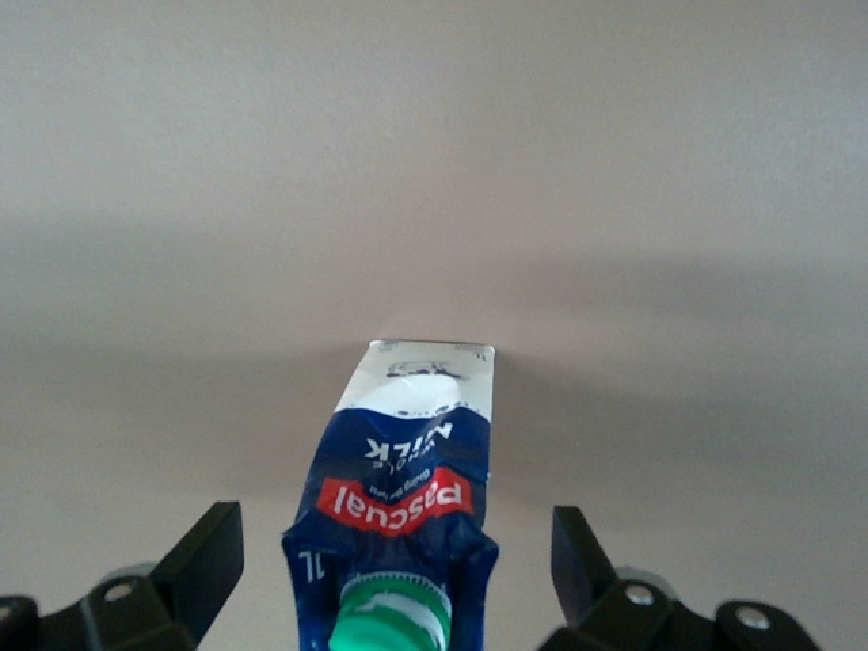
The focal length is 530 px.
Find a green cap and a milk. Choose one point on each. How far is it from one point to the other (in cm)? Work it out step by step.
Green cap: at (391, 624), depth ≈ 13.4 cm
Milk: at (400, 529), depth ≈ 15.7 cm
Difference in the image plane ≈ 1.6 cm
Depth difference = 15.7 - 13.4 = 2.3 cm
Straight-line distance = √(difference in the image plane² + depth difference²) = √(1.6² + 2.3²) = 2.8 cm
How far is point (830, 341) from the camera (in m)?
0.303
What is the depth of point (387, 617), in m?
0.135
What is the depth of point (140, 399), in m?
0.345
